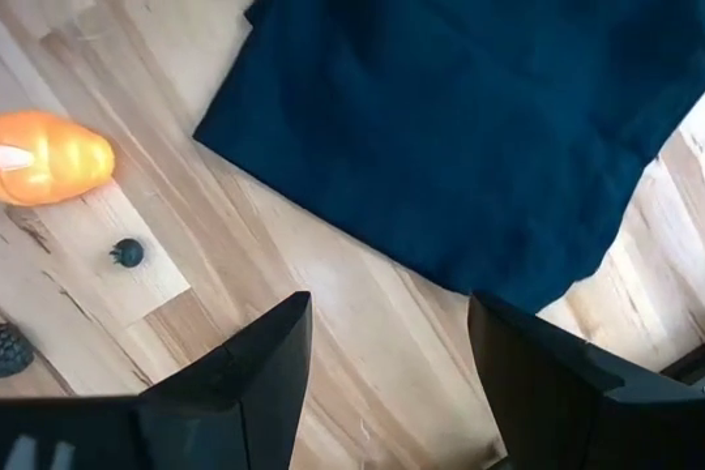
Along the tool axis, the navy cloth @ (458, 123) sits beyond the tool tip by 13.6 cm.
From the hand camera's perspective, the navy cloth @ (458, 123) is offset from the gripper centerline by 3.3 cm up.
The side offset from the fingertips to the navy cloth @ (458, 123) works out to 4.4 cm right.
